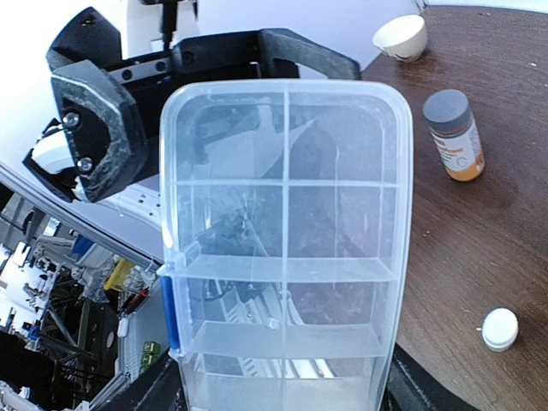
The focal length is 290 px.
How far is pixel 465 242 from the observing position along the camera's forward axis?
276mm

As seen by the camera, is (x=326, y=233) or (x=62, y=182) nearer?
(x=326, y=233)

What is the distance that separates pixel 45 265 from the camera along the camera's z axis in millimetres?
2961

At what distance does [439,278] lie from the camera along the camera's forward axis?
10.95 inches

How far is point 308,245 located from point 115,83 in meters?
0.076

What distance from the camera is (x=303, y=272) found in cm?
7.6

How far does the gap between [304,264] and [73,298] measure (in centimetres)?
450.7

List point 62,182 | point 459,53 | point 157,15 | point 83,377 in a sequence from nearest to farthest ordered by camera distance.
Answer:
point 157,15 → point 62,182 → point 459,53 → point 83,377

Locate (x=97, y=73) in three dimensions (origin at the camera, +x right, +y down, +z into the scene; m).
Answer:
(-0.064, -0.046, 0.082)

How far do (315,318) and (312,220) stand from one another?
28mm

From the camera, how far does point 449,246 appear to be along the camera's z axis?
28.9cm

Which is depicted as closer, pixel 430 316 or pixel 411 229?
pixel 430 316

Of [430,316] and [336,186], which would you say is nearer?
[336,186]

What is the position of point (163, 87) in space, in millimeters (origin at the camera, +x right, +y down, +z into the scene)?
(-64, -64, 145)

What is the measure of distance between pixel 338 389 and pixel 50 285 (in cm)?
422.5

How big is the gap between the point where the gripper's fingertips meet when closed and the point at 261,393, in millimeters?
21

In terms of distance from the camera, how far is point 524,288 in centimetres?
20.5

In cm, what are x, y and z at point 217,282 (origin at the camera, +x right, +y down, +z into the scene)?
(-1.6, 2.1, 7.5)

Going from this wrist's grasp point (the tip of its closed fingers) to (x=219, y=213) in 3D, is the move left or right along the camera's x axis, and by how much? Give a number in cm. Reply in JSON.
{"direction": "left", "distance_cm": 1.7}

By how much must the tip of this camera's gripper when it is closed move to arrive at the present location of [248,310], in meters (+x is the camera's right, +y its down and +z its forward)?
(-0.010, -0.025, -0.015)

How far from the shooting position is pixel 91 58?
0.525 ft

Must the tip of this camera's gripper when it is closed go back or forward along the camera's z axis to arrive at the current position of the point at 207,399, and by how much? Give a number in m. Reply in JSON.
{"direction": "back", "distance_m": 0.019}

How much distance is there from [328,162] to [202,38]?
117 mm

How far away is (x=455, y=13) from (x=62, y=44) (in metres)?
0.727

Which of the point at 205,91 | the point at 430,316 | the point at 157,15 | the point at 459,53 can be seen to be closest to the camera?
the point at 205,91

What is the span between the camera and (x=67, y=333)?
8.459 ft

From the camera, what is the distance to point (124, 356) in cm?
63.9
